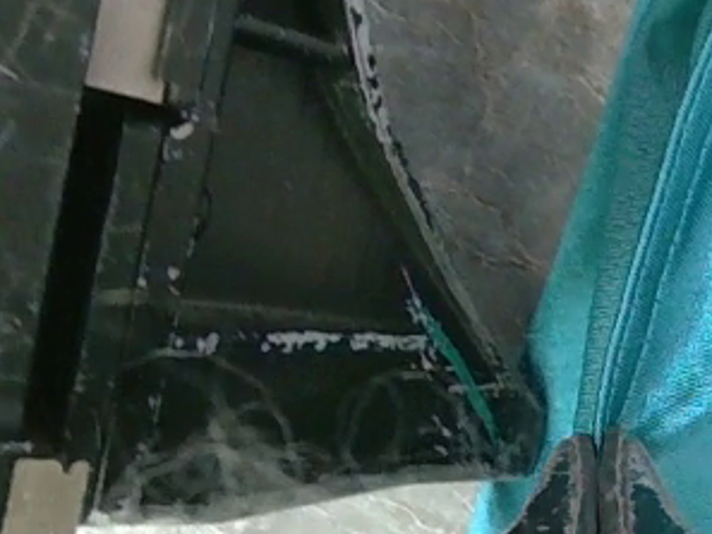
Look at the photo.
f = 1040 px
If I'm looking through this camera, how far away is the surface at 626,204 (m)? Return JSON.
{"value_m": 0.173}
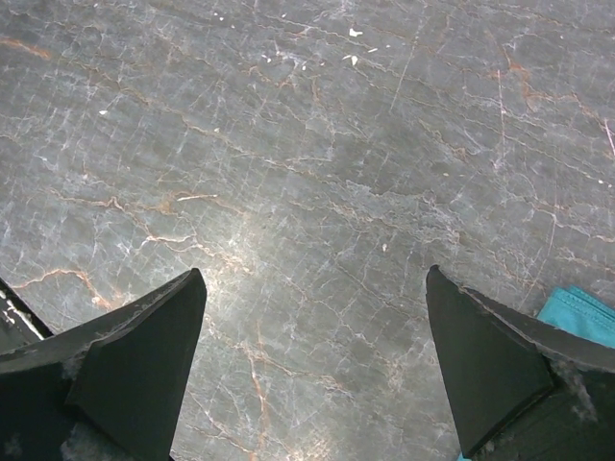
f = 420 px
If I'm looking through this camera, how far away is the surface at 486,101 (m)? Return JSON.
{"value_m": 0.326}
